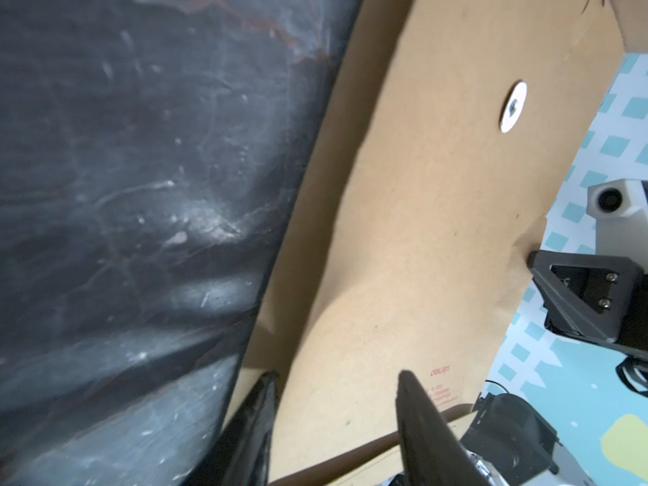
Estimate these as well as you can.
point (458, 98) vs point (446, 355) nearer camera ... point (458, 98)
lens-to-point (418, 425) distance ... 2.8 inches
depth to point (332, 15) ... 2.7 inches
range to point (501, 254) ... 8.4 inches
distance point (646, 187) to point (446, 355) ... 8.7 inches
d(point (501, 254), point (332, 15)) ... 8.4 inches
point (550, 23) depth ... 4.9 inches
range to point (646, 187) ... 8.7 inches
